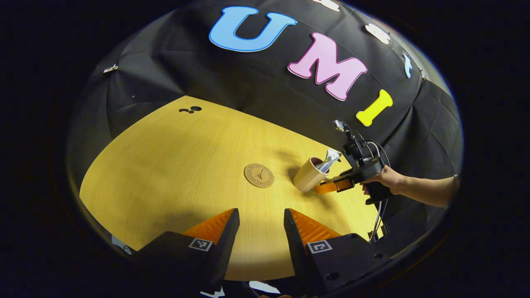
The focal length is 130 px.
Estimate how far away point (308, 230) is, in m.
0.09
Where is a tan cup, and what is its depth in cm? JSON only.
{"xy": [309, 176], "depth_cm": 35.6}
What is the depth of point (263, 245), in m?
0.20
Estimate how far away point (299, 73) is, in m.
0.47
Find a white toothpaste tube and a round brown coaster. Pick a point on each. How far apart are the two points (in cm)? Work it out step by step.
White toothpaste tube: at (333, 154), depth: about 31.6 cm
Round brown coaster: at (258, 174), depth: about 36.4 cm
Difference across the image: about 20.9 cm
Depth difference = 36.4 - 31.6 = 4.8 cm
Straight-line distance = sqrt(difference across the image^2 + depth difference^2) = sqrt(20.9^2 + 4.8^2) = 21.4 cm
